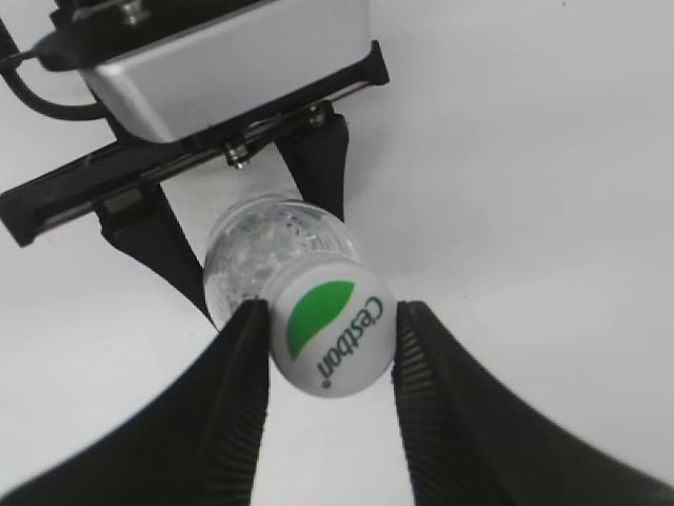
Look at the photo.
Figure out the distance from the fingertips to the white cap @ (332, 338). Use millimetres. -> The gap between the jaw tips and the white cap @ (332, 338) is about 13 millimetres.
